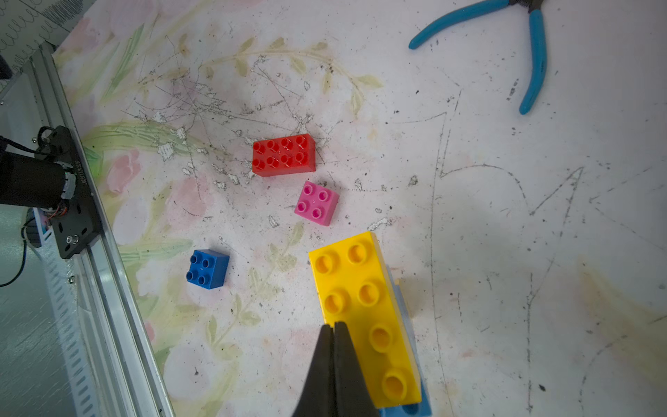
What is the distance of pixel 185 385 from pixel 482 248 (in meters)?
0.325

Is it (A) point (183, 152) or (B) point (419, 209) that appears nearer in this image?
(B) point (419, 209)

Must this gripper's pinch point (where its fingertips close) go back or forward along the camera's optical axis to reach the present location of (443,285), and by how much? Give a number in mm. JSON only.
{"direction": "forward", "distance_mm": 100}

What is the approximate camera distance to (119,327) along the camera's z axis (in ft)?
0.947

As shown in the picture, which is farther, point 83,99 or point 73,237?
point 83,99

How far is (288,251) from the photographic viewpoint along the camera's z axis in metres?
0.240

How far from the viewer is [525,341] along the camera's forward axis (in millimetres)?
175

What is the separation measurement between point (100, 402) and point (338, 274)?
0.376 metres

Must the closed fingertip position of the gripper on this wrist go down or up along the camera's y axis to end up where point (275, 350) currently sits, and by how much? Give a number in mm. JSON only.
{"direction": "down", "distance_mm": 84}

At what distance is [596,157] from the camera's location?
0.583ft

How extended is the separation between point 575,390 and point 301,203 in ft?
0.788

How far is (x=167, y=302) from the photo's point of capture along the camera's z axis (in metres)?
0.275

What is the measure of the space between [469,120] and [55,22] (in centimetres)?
71.4

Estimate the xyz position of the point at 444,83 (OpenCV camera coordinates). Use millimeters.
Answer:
(107, -105, 218)

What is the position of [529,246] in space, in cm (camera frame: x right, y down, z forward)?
(15.6, 3.1, 18.2)

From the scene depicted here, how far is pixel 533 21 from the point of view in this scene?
0.198 m

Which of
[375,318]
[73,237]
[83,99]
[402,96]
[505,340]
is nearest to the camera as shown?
[375,318]

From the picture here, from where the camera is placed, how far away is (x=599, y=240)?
171 millimetres

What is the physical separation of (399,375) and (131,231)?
14.28 inches

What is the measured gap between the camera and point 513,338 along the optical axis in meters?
0.177

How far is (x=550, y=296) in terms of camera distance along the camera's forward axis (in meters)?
0.175

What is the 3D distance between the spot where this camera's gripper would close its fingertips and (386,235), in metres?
0.131

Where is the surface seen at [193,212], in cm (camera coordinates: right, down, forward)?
(-16.5, 1.0, 28.2)

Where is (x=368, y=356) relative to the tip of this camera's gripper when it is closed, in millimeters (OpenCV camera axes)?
(15, 8, 0)

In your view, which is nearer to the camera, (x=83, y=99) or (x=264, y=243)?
(x=264, y=243)

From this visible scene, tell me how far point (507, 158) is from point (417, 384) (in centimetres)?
18.5

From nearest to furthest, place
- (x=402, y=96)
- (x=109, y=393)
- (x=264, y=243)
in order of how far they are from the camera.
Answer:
(x=402, y=96), (x=264, y=243), (x=109, y=393)
